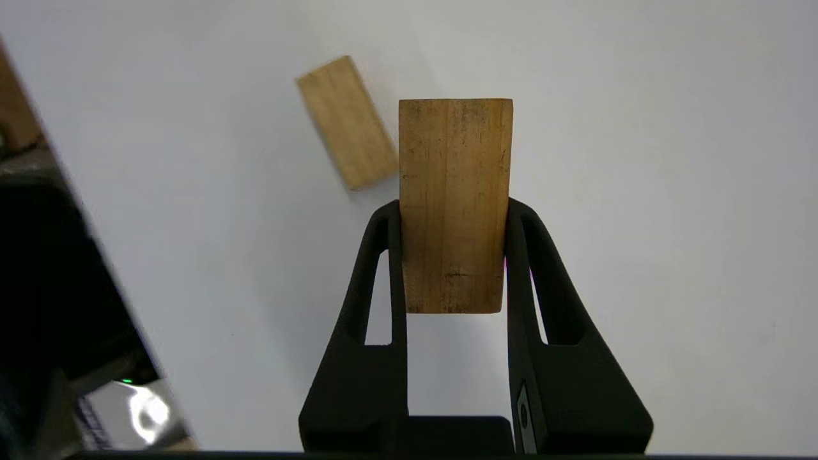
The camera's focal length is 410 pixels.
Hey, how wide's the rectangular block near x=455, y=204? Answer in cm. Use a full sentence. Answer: The estimated width of the rectangular block near x=455, y=204 is 3.3 cm.
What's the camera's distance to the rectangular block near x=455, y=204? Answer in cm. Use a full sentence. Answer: The rectangular block near x=455, y=204 lies at roughly 12.4 cm from the camera.
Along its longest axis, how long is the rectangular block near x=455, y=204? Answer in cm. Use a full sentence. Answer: The actual length of the rectangular block near x=455, y=204 is close to 6.6 cm.
